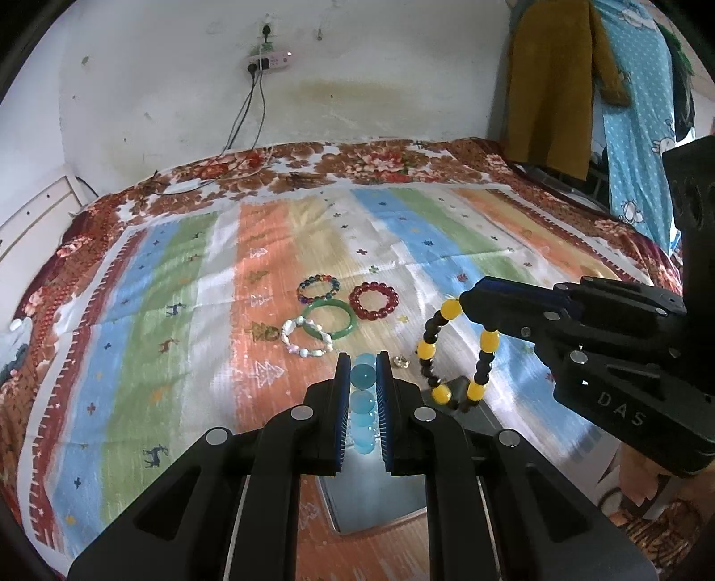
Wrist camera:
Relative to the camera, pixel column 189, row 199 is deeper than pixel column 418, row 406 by 24.9 inches.
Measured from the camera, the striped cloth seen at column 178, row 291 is 15.5 inches away.
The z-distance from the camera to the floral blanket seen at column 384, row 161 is 37.0 inches.
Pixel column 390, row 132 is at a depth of 41.6 inches.
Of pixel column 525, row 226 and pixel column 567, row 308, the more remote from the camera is pixel column 525, row 226.
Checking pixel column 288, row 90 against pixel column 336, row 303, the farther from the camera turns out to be pixel column 288, row 90.
